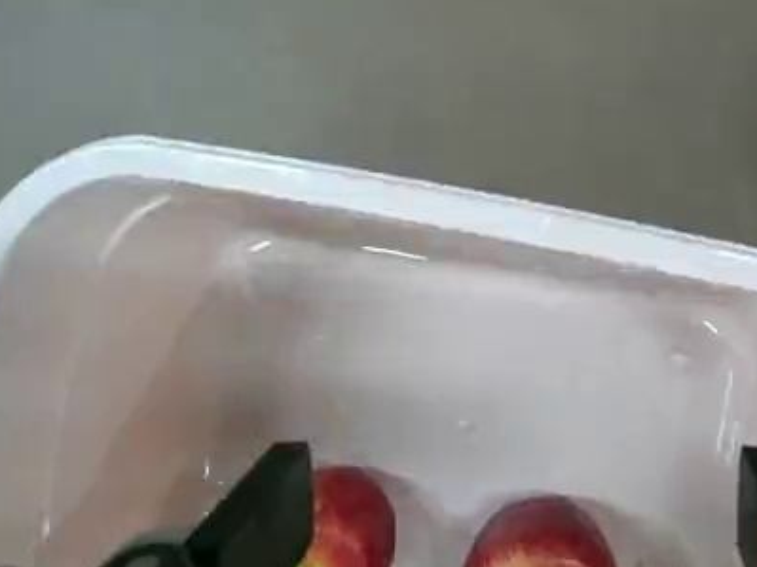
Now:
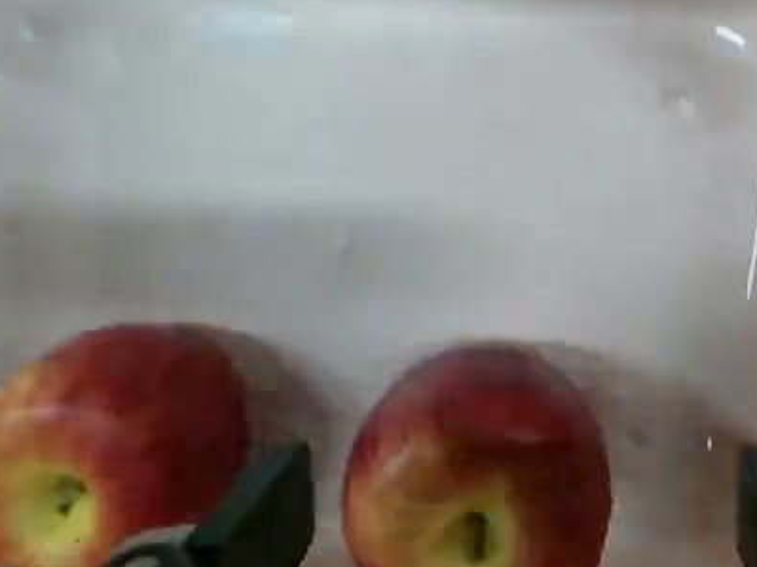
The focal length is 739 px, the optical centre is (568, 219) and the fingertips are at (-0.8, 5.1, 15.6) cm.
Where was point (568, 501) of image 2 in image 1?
out of view
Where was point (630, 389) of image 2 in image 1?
[634, 535]
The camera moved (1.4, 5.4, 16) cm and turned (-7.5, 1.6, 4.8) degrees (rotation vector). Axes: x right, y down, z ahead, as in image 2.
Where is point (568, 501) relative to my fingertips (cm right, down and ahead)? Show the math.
Same point in image 1: out of view, so can't triangulate
Depth ≈ 18.6 cm
Right of the camera = (x − centre x) × depth ÷ focal length = (568 − 568) × 18.6 ÷ 739 = 0.0 cm
Down from the camera = (y − centre y) × depth ÷ focal length = (501 − 219) × 18.6 ÷ 739 = 7.1 cm
Offset = (right, down, depth) − fingertips = (0.0, 7.1, 18.6) − (-0.8, 5.1, 15.6) = (0.8, 2.0, 3.0) cm
Would closing now pinch that exact spot? no
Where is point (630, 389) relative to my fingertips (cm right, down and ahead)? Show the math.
Same point in image 1: (634, 535)
Lens distortion: small
Without the rotation = (634, 535) rotated by (7.5, -1.6, -4.8) degrees = (632, 420)
Shift in y = 420 − 389 = 31 px
Pixels from centre = 420 − 219 = 201 px
Depth = (focal length × move down − pixels from centre × move ahead) ÷ shift = (739 × 5.4 − 201 × 16) ÷ 31 = (3990.6 − 3216) ÷ 31 = 774.6 ÷ 31 = 25.0 cm
Right of the camera = (x − centre x) × depth ÷ focal length = (630 − 568) × 25.0 ÷ 739 = 2.1 cm
Down from the camera = (y − centre y) × depth ÷ focal length = (389 − 219) × 25.0 ÷ 739 = 5.8 cm
Offset = (right, down, depth) − fingertips = (2.1, 5.8, 25.0) − (-0.8, 5.1, 15.6) = (2.9, 0.7, 9.4) cm
Would closing now pinch that exact spot? no
